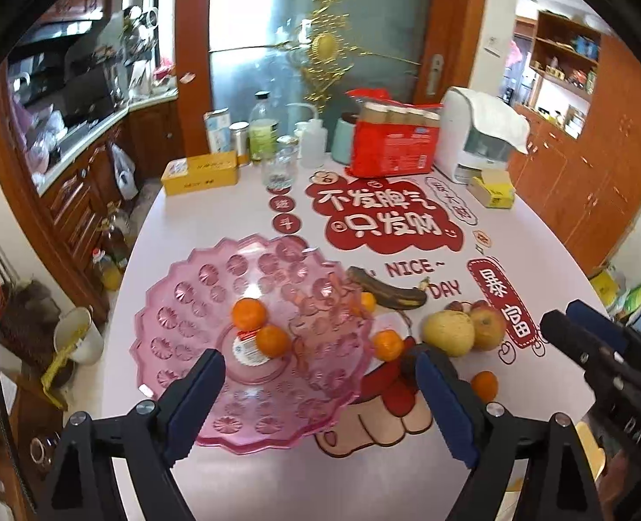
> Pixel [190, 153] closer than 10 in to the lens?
no
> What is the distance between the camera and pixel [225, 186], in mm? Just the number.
585
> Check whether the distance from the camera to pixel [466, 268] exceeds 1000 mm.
no
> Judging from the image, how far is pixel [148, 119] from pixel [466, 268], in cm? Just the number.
220.3
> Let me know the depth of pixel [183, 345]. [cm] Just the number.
28.7
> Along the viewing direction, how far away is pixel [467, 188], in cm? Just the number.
70.8
